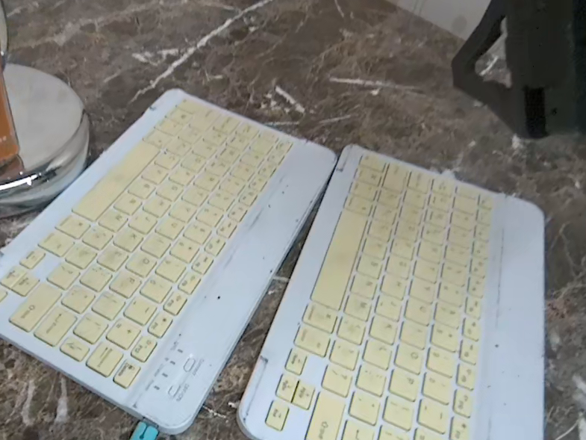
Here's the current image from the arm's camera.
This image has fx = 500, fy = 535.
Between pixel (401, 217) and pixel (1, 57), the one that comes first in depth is pixel (1, 57).
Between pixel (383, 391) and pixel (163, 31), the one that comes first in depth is pixel (383, 391).
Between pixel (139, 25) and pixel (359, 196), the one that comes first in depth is pixel (359, 196).
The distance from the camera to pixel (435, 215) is 0.377 m.
